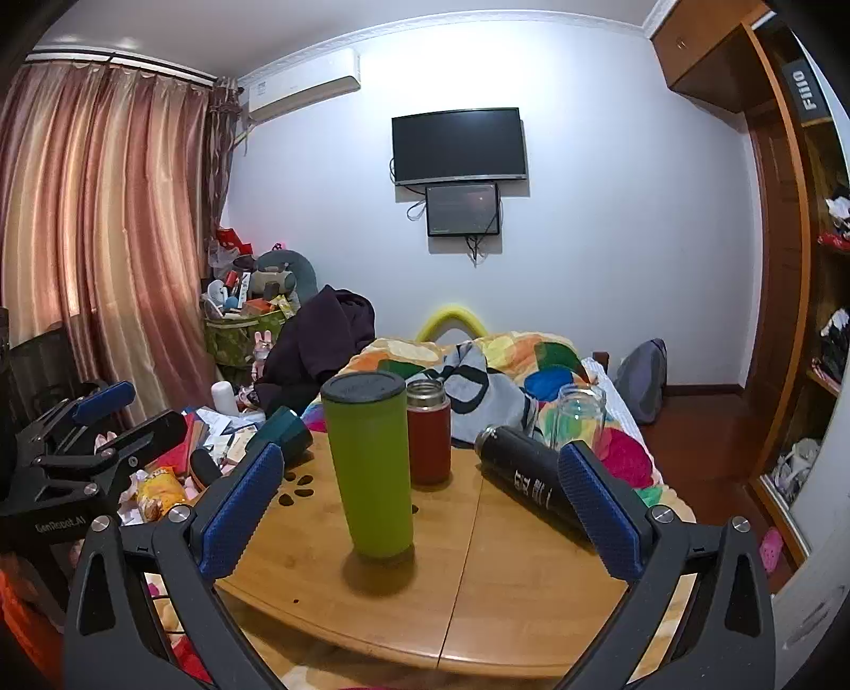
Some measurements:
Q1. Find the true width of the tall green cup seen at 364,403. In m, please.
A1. 0.059

